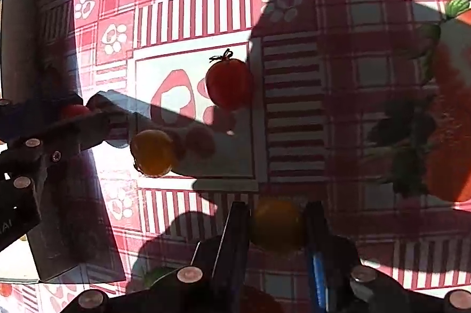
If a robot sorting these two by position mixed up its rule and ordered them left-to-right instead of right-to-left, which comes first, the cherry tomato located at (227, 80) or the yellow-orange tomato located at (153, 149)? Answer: the yellow-orange tomato
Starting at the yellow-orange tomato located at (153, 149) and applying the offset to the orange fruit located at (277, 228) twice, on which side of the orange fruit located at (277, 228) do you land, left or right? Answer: right
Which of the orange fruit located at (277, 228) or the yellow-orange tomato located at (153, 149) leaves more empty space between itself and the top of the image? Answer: the orange fruit
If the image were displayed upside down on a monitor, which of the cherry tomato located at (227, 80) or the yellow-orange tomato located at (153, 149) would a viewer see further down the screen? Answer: the cherry tomato
